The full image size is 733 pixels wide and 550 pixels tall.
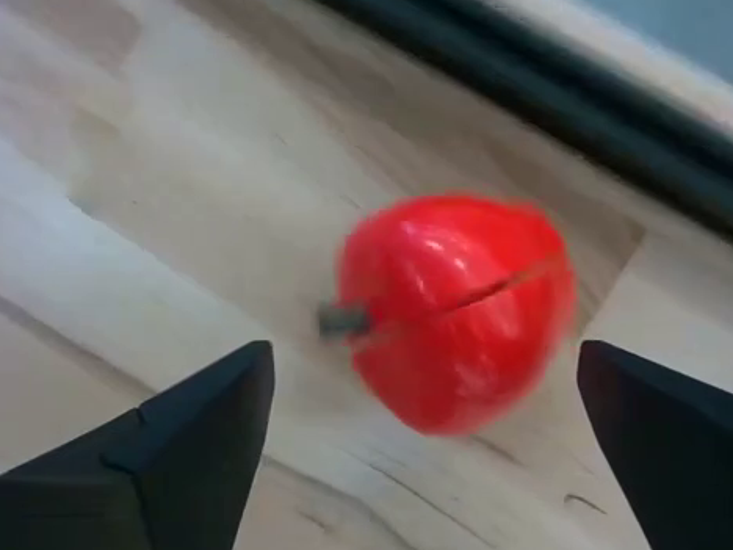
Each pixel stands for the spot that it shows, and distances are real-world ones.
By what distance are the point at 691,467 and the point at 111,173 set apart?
0.183m

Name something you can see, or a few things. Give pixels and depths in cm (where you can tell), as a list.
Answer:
- dark rail [630,144]: 14.6 cm
- red fruit [451,334]

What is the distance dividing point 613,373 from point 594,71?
10.0cm

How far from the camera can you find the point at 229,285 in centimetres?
17.2

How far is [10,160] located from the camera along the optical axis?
0.184 meters

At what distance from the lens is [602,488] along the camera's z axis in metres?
0.154

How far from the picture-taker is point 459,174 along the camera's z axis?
0.164 m

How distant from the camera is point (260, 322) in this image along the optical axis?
0.558 ft

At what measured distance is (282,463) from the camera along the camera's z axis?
0.548ft

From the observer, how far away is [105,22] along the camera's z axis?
18.2 centimetres

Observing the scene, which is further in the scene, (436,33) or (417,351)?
(436,33)

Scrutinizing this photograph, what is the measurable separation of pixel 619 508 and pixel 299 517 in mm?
101

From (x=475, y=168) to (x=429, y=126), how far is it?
0.067 feet

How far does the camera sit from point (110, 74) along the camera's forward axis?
181 mm

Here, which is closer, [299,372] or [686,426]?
[686,426]

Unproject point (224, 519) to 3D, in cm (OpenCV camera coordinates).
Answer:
(-2.2, 3.9, 8.2)

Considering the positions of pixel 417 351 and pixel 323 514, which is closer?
pixel 417 351

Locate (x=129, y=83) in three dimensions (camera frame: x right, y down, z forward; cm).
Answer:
(-8.2, -6.6, 17.9)
